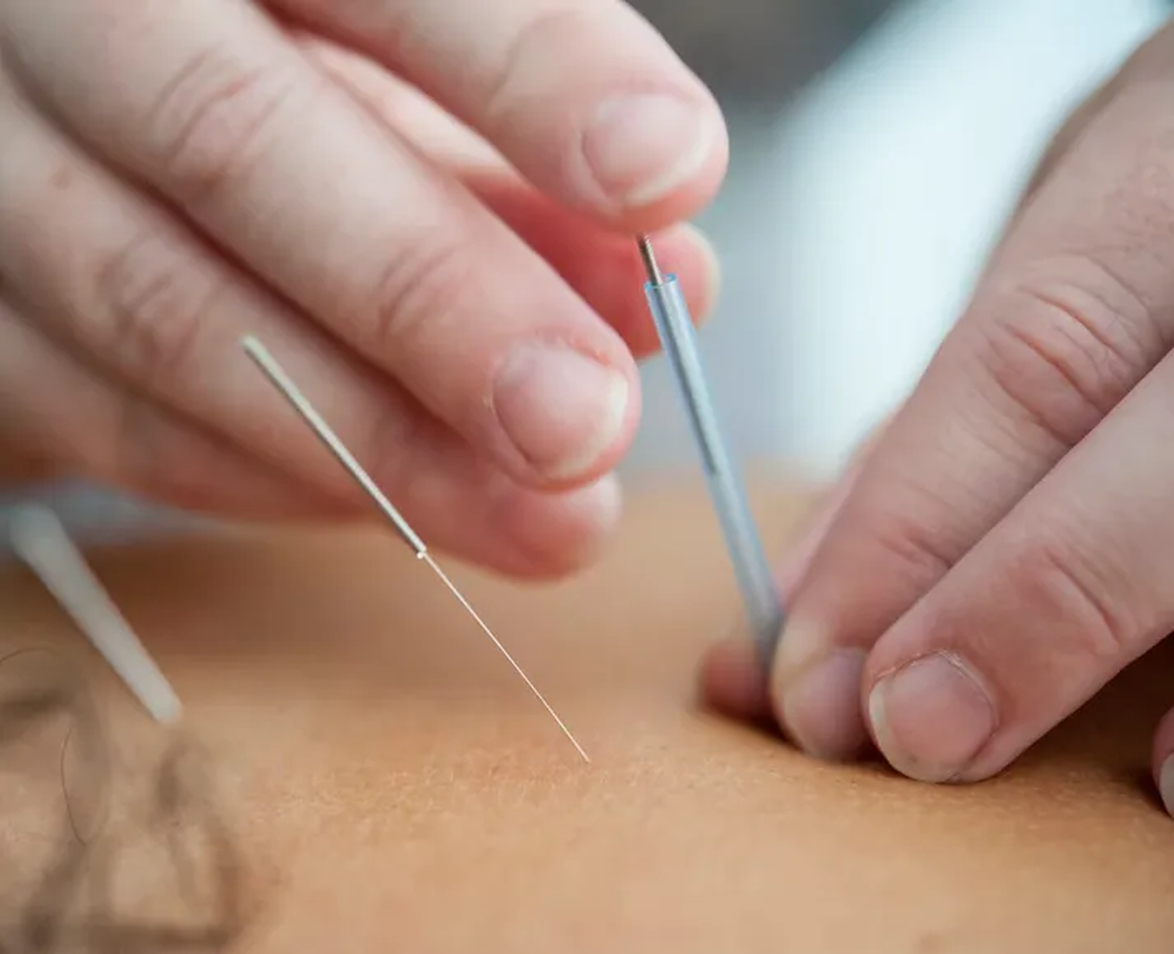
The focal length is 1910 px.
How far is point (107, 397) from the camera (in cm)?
20.4
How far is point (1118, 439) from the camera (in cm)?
15.9
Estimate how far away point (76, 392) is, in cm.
20.3
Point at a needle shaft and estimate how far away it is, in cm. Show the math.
Position in the image: (387, 508)
Opposite edges: (246, 340), (588, 762)
Size in the image = sqrt((588 - 246)**2 + (762 - 340)**2) = 543 px
Physical size ~ 4.6 cm
Distance = focal length * physical size / size in the image = 1910 * 4.6 / 543 = 16.2 cm
